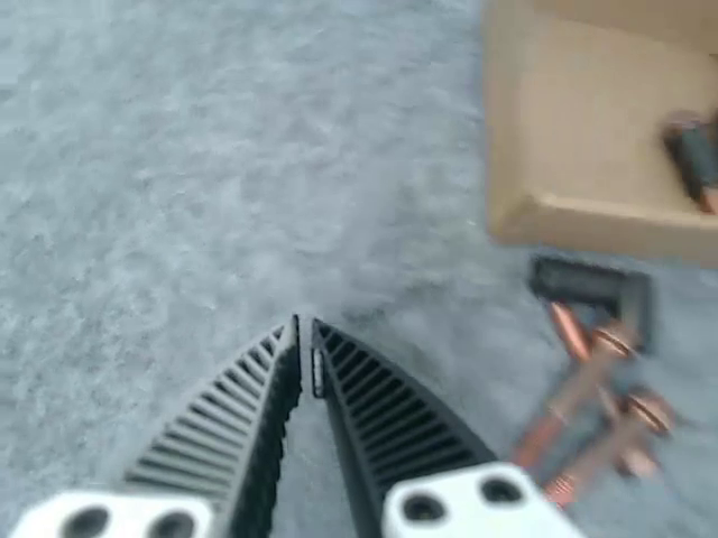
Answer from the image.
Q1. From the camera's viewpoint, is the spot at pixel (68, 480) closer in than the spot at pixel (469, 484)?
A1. no

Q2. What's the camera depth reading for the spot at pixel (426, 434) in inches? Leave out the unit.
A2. 3.6

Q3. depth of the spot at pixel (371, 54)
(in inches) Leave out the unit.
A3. 10.5

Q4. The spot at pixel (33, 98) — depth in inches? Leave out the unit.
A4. 9.1

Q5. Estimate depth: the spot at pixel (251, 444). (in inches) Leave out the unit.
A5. 3.4

